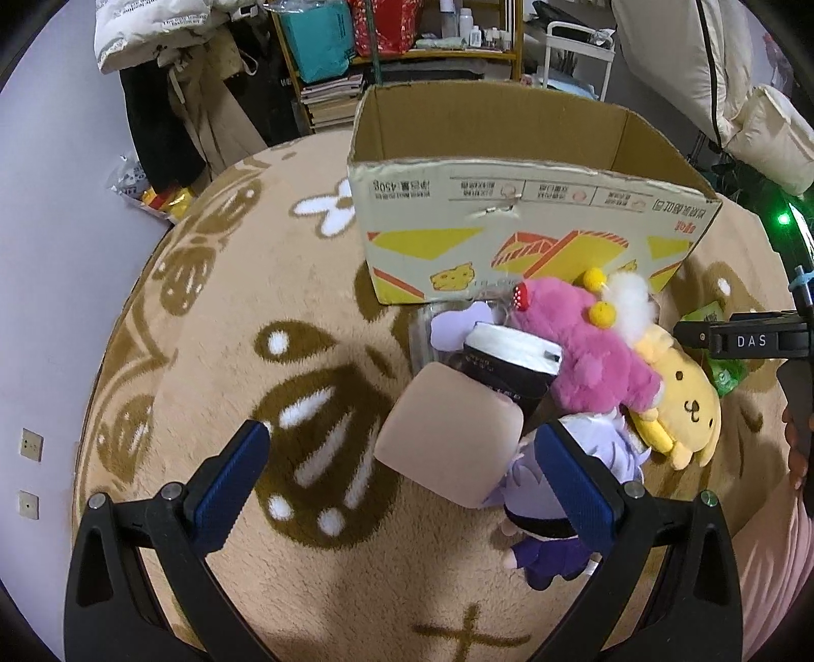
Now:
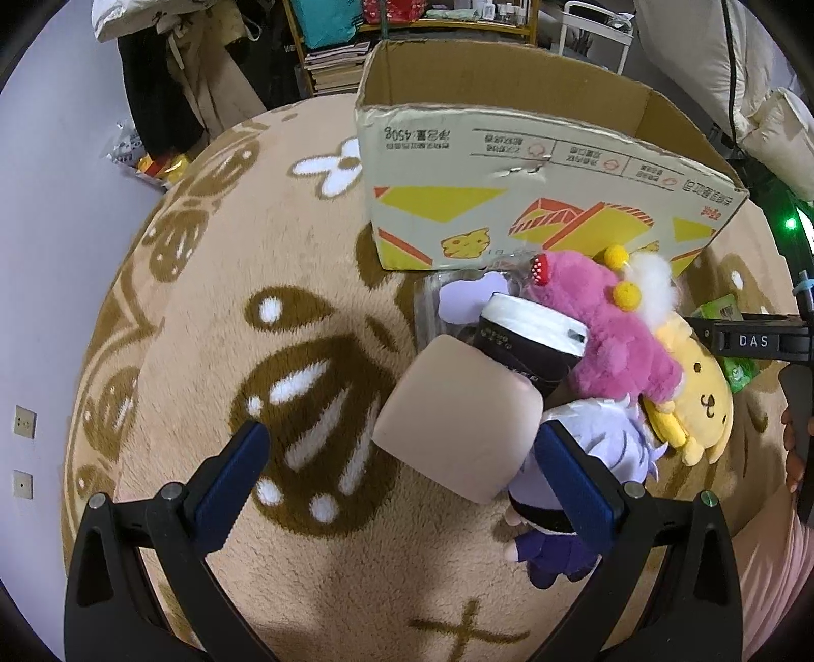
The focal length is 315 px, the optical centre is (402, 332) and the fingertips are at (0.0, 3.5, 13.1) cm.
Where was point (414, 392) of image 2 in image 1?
[409, 413]
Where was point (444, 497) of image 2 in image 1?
[442, 509]
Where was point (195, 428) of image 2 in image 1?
[209, 451]
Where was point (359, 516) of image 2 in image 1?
[363, 528]
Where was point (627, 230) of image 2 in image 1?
[604, 253]
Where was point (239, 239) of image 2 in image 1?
[247, 276]
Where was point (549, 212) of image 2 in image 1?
[526, 244]
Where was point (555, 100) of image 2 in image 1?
[536, 131]
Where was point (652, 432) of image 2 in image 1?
[640, 440]
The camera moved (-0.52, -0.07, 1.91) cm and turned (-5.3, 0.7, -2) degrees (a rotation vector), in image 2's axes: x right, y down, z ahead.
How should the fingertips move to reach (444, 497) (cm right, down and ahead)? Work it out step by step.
In image 1: (442, 509)
Lens distortion: too large to triangulate
Estimated depth ≈ 15.2 cm
Right of the camera ≈ 2.3 cm
Down from the camera ≈ 8.9 cm
Offset = (right, down, depth) − fingertips = (2.3, 8.9, 15.2) − (0.0, 3.5, 13.1) = (2.3, 5.4, 2.1) cm
Between the fingers? no
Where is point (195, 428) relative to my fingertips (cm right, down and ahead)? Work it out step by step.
In image 1: (209, 451)
Lens distortion: too large to triangulate
Estimated depth ≈ 17.0 cm
Right of the camera ≈ -13.9 cm
Down from the camera ≈ 6.5 cm
Offset = (right, down, depth) − fingertips = (-13.9, 6.5, 17.0) − (0.0, 3.5, 13.1) = (-13.9, 3.0, 3.9) cm
Between the fingers? no
